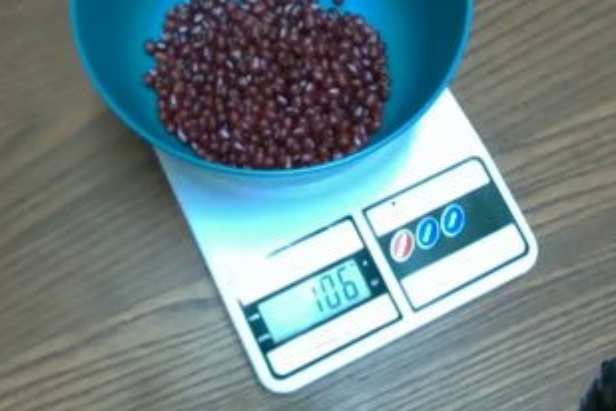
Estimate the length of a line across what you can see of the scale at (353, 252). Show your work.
True size ≈ 15.3 cm
Opposite edges: (213, 278), (485, 150)
Apparent size = √((485 − 213)² + (278 − 150)²) = 301 px
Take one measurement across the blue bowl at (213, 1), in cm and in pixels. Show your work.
True size ≈ 16.7 cm
Opposite edges: (72, 1), (471, 1)
Apparent size = 471 − 72 = 399 px
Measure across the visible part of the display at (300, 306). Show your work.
True size ≈ 5.3 cm
Opposite edges: (266, 324), (364, 275)
Apparent size = √((364 − 266)² + (324 − 275)²) = 110 px
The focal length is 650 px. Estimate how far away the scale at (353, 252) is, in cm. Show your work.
Distance = focal length × true size ÷ apparent size = 650 × 15.3 ÷ 301 = 33.0 cm
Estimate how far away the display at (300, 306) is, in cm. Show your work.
Distance = focal length × true size ÷ apparent size = 650 × 5.3 ÷ 110 = 31.3 cm
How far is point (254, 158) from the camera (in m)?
0.29
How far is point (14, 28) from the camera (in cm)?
38.4
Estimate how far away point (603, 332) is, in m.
0.32
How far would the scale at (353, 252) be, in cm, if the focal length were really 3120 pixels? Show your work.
Distance = focal length × true size ÷ apparent size = 3120 × 15.3 ÷ 301 = 158.6 cm
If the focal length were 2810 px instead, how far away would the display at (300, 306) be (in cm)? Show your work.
Distance = focal length × true size ÷ apparent size = 2810 × 5.3 ÷ 110 = 135.4 cm
